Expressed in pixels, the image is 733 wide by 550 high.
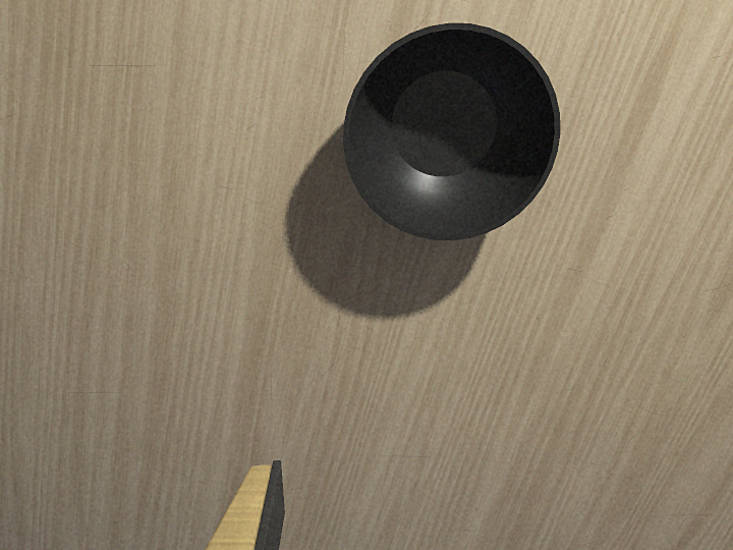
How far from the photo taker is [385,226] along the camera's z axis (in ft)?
1.300

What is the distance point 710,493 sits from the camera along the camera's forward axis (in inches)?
18.75

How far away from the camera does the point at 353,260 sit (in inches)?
15.96

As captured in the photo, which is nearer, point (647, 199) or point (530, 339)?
point (647, 199)

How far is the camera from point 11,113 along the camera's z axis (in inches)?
14.63

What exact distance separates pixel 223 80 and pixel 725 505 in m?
0.464

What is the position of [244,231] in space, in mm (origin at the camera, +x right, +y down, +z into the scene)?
(-75, -27, 399)

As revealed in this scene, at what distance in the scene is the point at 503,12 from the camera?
34.7cm

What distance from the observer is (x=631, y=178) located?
15.07 inches

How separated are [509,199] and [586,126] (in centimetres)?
6.6

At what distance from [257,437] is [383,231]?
0.180 m

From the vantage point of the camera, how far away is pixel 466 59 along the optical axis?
34.7cm

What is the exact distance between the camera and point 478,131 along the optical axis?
1.210 feet

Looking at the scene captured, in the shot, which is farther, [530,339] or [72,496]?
[72,496]

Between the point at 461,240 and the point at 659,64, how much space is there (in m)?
0.147

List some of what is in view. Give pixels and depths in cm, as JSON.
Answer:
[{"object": "bowl", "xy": [451, 131], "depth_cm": 36.9}]

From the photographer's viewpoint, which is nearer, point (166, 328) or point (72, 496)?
point (166, 328)

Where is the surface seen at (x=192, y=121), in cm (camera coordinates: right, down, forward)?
(-10.1, -8.9, 37.2)
